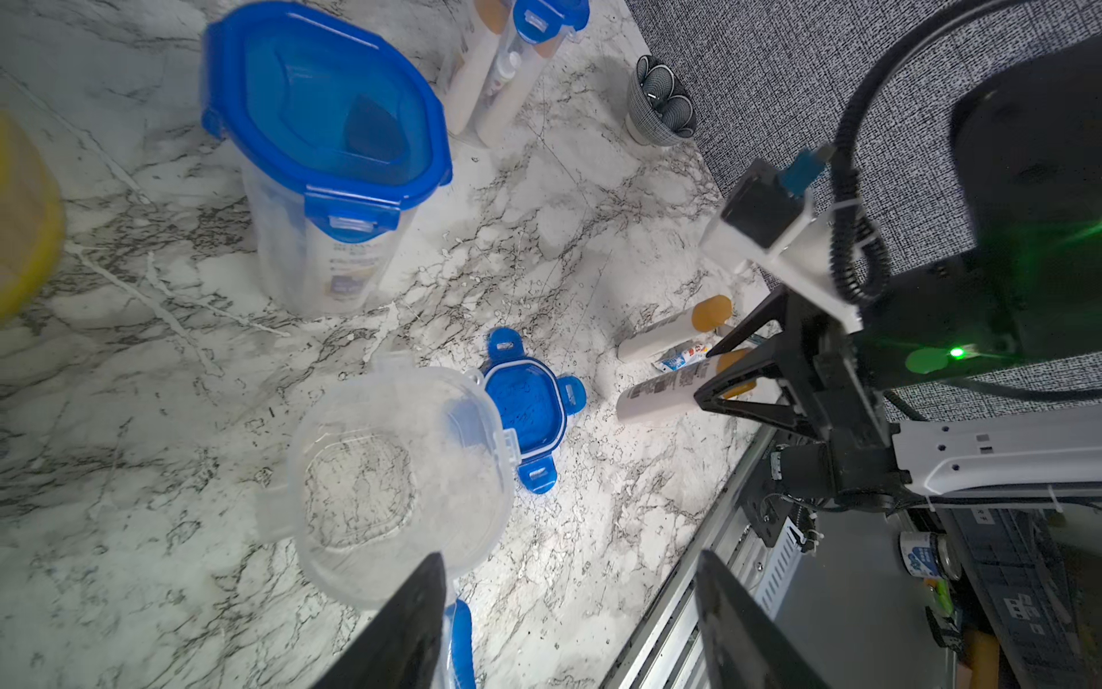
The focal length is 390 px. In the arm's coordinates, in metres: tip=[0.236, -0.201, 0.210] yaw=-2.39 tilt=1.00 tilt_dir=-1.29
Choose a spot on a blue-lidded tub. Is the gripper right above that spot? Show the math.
Blue-lidded tub: at (327, 108)
Spot straight below the gripper: (387, 536)
Offset right in the picture ~ -0.077 m
Offset up in the picture ~ 0.150 m
Picture right, in the arm's axes = (cos(yaw), sin(yaw)) = (cos(-2.39), sin(-2.39)) = (-0.731, -0.683)
Picture up, in the arm's axes = (-sin(yaw), cos(yaw)) = (0.683, -0.731)
Move = offset right * picture right + offset up * picture up = -0.077 * (-0.731, -0.683) + 0.150 * (0.683, -0.731) = (0.159, -0.057) m
New position = tip + move = (0.236, -0.201) + (0.159, -0.057) = (0.395, -0.258) m
Length of the move = sqrt(0.159**2 + (-0.057)**2) = 0.169 m
Lined up (within 0.02 m)? 0.169 >= 0.02, so no
